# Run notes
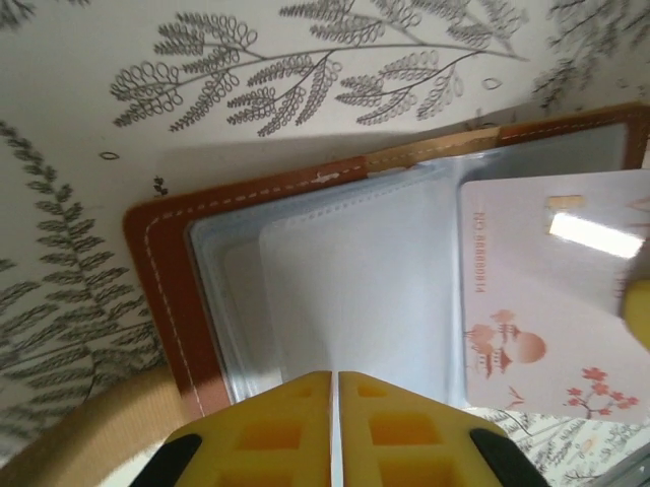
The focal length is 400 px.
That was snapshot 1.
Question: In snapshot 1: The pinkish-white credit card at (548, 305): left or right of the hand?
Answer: Right

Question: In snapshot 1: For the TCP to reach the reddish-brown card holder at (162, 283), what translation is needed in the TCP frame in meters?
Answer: 0.039 metres to the left, 0.025 metres up and 0.007 metres forward

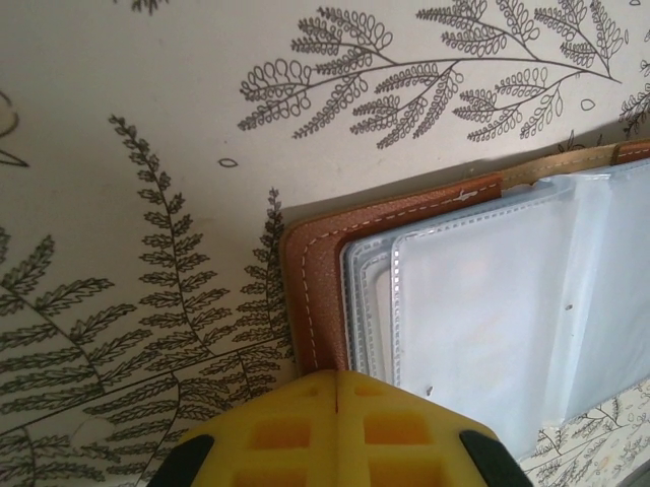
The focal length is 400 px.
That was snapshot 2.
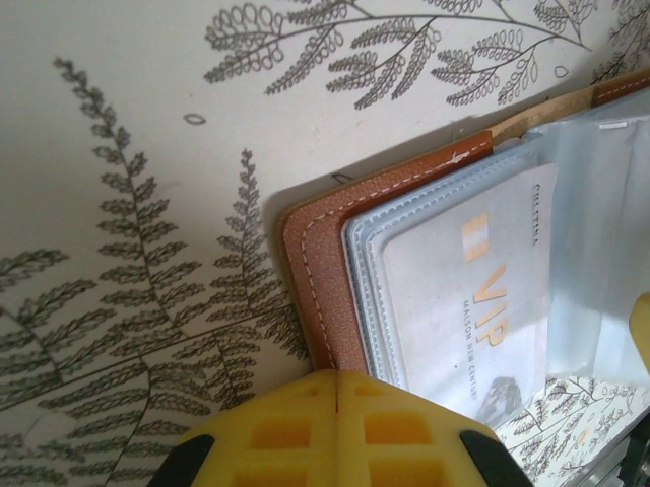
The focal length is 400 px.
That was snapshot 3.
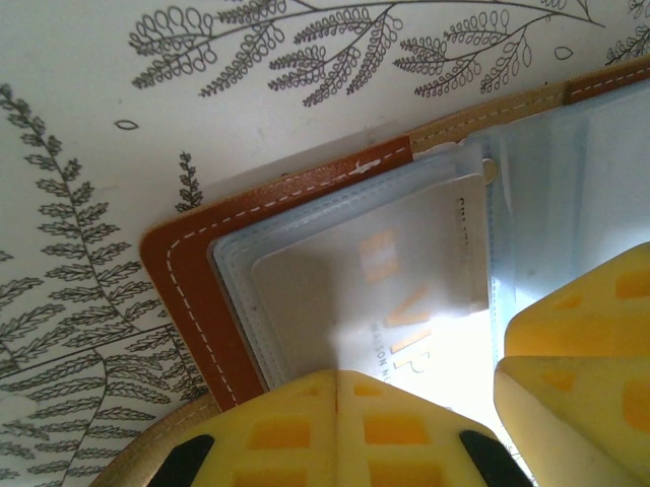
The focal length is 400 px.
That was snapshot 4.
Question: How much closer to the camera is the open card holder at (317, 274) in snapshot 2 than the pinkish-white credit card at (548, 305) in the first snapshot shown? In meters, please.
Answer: 0.034 metres

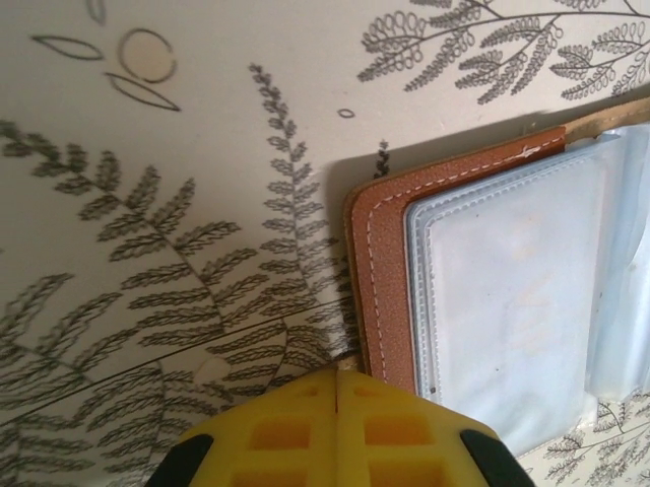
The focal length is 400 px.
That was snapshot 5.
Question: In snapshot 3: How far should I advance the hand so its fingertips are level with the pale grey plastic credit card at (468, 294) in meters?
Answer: 0.016 metres

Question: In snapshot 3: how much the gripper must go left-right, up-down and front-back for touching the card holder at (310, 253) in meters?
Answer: 0.005 metres to the left, 0.035 metres up and 0.001 metres forward

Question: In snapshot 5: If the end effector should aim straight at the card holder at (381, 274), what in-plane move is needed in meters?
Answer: 0.009 metres to the right and 0.030 metres up

